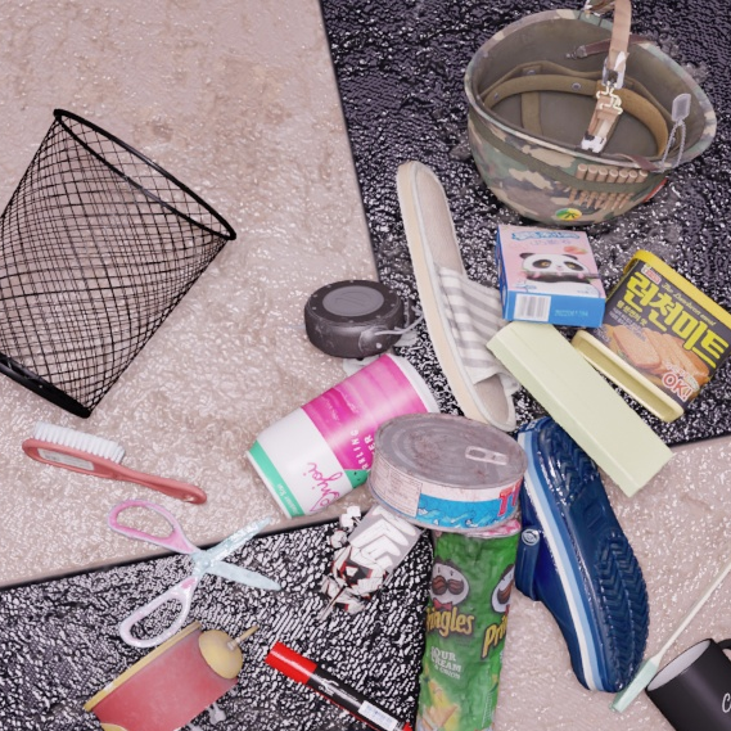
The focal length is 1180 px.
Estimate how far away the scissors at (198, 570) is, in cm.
107.3
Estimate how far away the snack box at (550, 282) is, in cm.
107.8
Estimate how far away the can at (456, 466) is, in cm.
99.0
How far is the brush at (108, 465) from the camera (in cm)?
107.3
